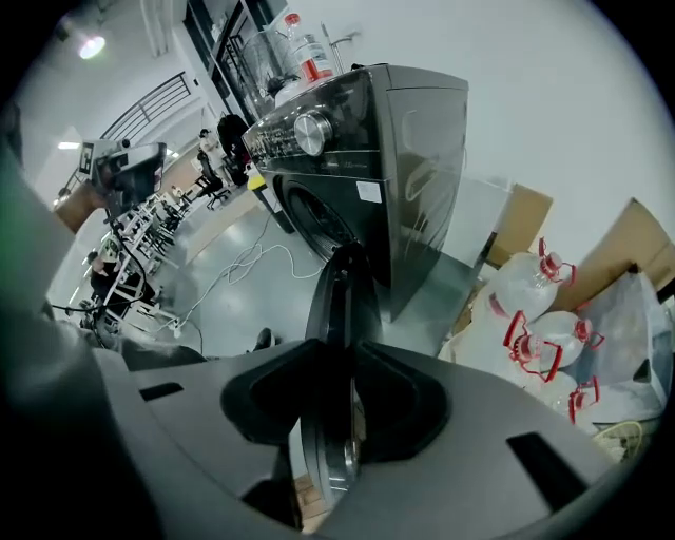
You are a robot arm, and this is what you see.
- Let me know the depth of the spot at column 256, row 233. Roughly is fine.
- roughly 165 cm
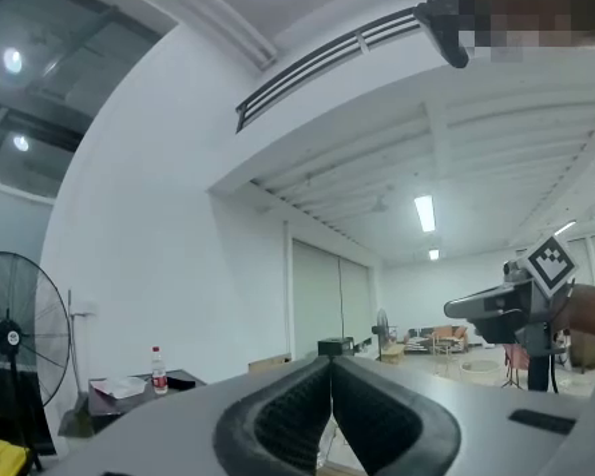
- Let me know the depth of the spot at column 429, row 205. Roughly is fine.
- roughly 191 cm
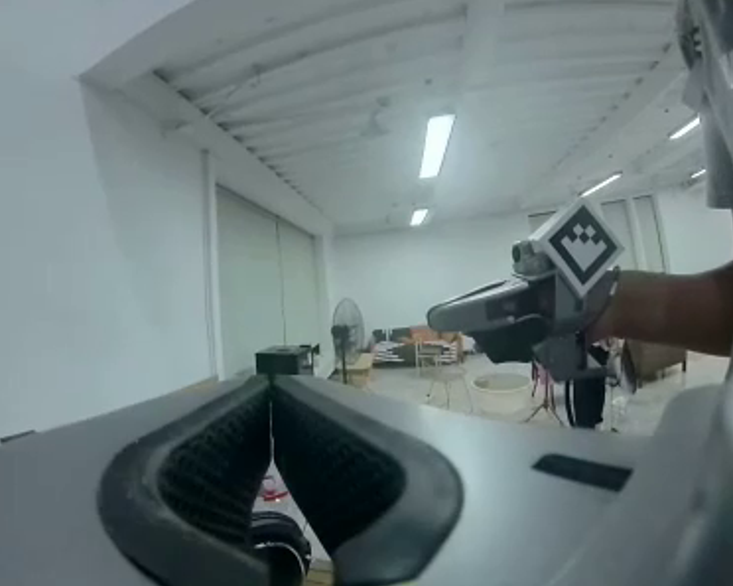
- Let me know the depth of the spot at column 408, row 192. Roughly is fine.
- roughly 426 cm
